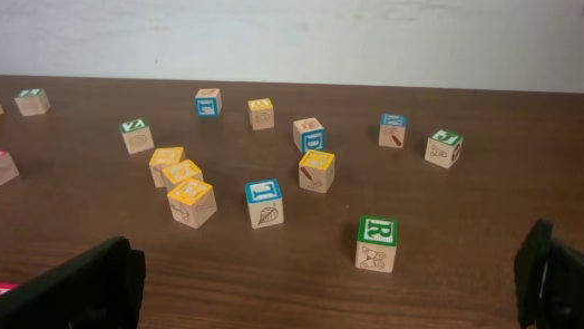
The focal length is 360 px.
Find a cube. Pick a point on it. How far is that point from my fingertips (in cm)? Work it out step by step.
Where the fingertips would meet: pixel (310, 260), depth ≈ 9.5 cm
Cube: pixel (377, 243), depth ≈ 27.9 cm
Forward = object depth − fingertip depth = 27.9 − 9.5 = 18.4 cm
Right of the fingertips ≈ 5.1 cm
Down from the fingertips ≈ 5.5 cm
Straight-line distance = √(forward² + right² + down²) = √(18.4² + 5.1² + 5.5²) = 19.9 cm
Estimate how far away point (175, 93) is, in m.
0.61
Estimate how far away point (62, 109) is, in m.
0.56
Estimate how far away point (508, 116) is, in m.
0.53
